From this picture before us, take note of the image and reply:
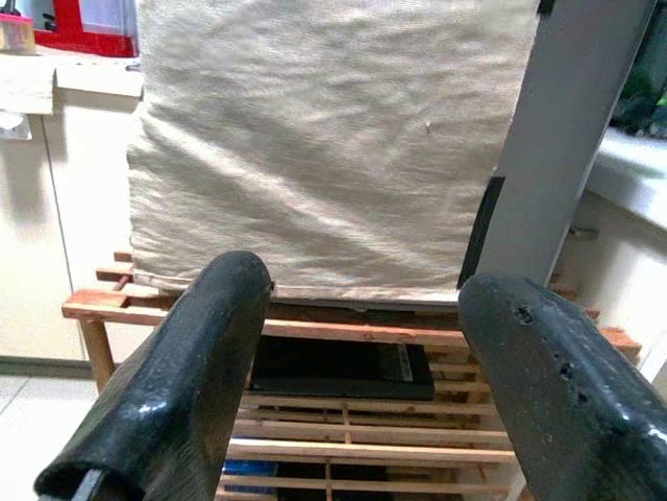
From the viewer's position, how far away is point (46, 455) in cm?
89.3

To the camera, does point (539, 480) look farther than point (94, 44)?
No

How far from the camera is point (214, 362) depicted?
64mm

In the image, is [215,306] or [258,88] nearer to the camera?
[215,306]

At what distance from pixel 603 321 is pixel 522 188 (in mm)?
223

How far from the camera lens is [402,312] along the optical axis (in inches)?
17.00

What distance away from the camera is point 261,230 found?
362mm

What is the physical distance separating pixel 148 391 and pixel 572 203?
16.35 inches

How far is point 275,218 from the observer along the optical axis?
35.8 centimetres

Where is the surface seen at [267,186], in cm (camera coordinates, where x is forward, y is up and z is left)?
(34.6, 5.0, 5.5)

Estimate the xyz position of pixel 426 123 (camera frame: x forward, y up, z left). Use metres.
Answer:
(0.328, 0.096, -0.072)

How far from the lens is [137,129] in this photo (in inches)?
12.98

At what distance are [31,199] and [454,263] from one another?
862mm

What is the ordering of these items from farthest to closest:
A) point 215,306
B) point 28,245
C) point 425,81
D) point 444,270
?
point 28,245
point 444,270
point 425,81
point 215,306

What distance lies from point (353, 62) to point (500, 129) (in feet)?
0.420

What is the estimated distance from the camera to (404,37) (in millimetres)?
301

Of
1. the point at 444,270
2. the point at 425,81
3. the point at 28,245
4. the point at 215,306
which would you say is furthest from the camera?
the point at 28,245

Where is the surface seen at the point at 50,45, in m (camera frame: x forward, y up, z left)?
(0.998, 0.481, 0.676)

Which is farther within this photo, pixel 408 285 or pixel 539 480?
pixel 408 285

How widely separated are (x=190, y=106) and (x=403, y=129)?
165mm

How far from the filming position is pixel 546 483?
70 millimetres

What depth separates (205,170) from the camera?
341 mm

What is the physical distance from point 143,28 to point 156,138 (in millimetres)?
77
